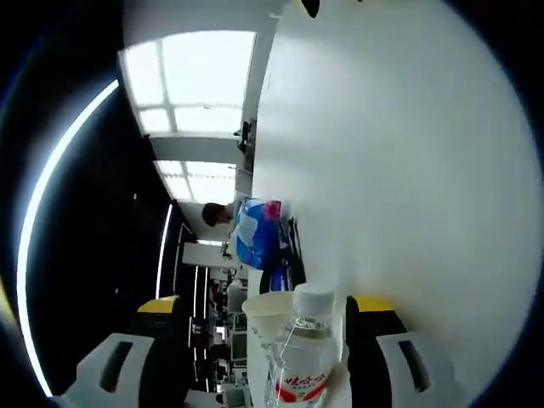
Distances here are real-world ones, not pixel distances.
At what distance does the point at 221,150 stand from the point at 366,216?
3590 mm

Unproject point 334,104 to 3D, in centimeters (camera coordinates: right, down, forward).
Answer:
(7.8, -13.2, 17.7)

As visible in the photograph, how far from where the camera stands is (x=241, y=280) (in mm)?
3144

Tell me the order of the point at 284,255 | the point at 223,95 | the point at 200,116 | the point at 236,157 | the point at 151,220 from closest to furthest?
the point at 284,255
the point at 223,95
the point at 200,116
the point at 236,157
the point at 151,220

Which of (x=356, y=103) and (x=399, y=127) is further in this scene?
(x=356, y=103)

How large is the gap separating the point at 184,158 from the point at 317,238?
405.6cm

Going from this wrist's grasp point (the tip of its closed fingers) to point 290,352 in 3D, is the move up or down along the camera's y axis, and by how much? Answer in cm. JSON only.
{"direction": "down", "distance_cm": 6.4}

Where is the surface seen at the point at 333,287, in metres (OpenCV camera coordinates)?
(0.063, 0.072, 0.159)

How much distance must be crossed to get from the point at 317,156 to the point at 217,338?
4.298m

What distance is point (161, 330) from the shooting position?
60 mm

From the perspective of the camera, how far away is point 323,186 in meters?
0.205

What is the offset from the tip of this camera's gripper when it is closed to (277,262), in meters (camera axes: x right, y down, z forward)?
(0.016, 0.034, 0.188)

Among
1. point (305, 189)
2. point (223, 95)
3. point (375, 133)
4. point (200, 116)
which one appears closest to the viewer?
point (375, 133)

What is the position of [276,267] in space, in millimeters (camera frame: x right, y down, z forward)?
(12, 94, 313)

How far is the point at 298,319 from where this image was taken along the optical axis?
12.7 centimetres

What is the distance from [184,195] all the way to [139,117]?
9.824 ft

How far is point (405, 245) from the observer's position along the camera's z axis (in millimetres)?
84

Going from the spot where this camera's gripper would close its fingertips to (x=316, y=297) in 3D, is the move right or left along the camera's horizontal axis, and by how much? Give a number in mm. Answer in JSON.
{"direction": "right", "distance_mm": 39}

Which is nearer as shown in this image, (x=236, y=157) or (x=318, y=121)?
(x=318, y=121)

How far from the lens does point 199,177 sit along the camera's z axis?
4.290 metres

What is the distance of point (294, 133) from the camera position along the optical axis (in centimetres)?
33.7

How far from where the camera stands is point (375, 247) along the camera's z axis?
0.366 ft

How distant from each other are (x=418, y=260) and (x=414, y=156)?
6.1cm

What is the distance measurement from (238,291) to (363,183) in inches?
122.19

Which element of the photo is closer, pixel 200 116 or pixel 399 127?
pixel 399 127

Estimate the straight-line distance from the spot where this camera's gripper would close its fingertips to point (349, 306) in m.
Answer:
0.061

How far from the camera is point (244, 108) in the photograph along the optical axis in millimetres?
2303
